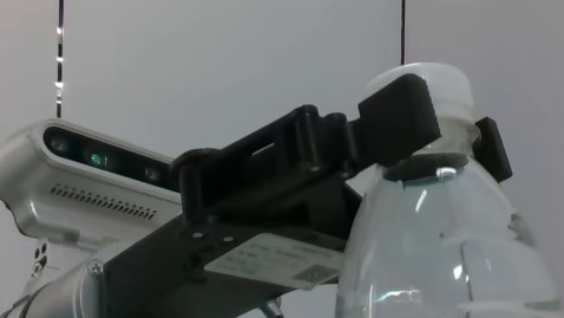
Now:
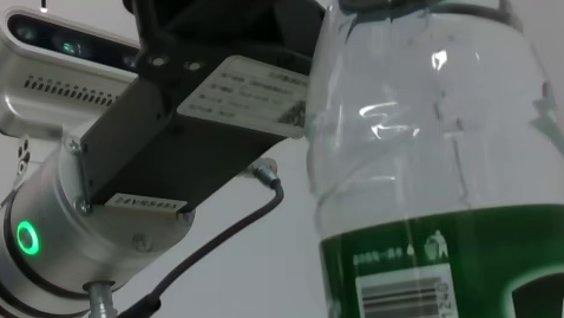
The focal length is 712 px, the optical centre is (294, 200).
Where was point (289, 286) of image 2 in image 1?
out of view
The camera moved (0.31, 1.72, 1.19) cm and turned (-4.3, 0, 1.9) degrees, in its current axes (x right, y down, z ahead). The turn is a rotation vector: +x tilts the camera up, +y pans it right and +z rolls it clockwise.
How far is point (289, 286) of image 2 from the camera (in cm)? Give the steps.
In image 1: out of view, so can't triangulate
Depth by eye ≈ 81.3 cm
